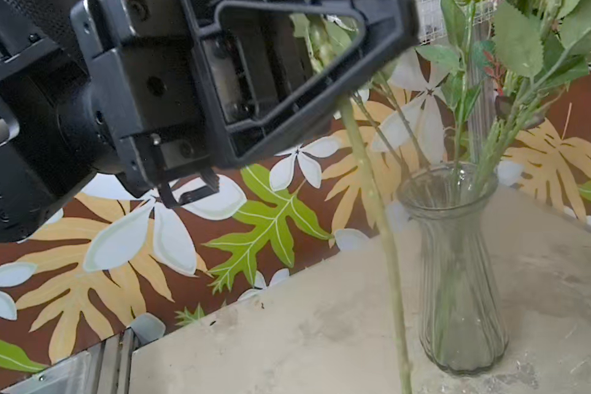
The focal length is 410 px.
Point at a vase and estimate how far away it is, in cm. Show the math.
Pixel: (463, 334)
Edges: (445, 164), (459, 374)
Apparent span = sqrt((459 - 445)**2 + (374 - 164)**2) = 210 px
Physical span ~ 22.6 cm
Depth = focal length * physical span / apparent span = 410 * 22.6 / 210 = 44.1 cm
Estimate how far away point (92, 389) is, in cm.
60.6
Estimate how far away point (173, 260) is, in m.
0.691
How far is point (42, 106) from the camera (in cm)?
21.5
